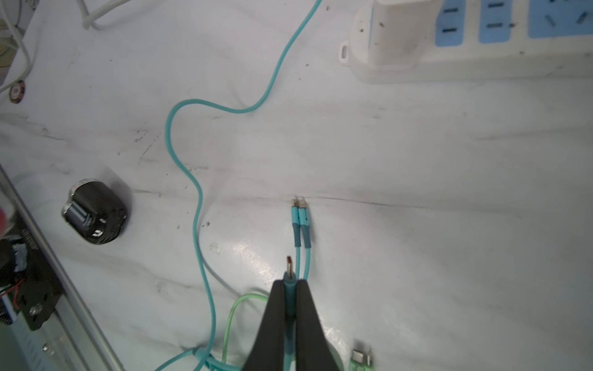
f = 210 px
- point (317, 202) depth (from camera): 0.182 m.
- range to point (165, 207): 0.235 m.
- d(point (317, 298), point (165, 207)): 0.186 m.
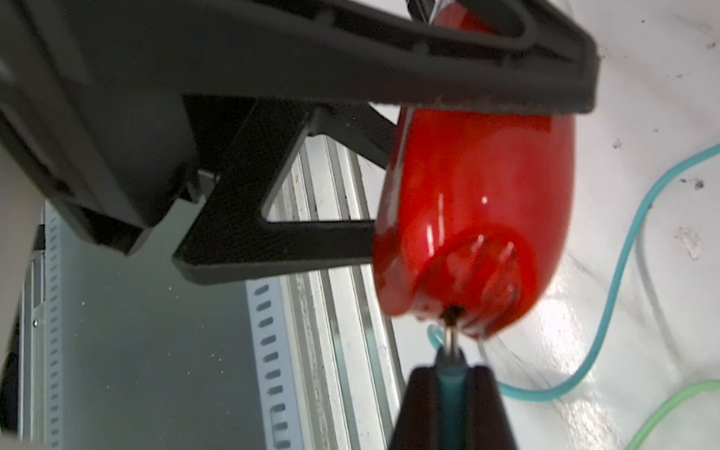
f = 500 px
- point (456, 384) depth (from camera): 0.091 m.
- range to point (414, 190): 0.095 m.
- d(the teal charging plug located at (450, 411), the shaver located at (478, 186)): 0.035 m.
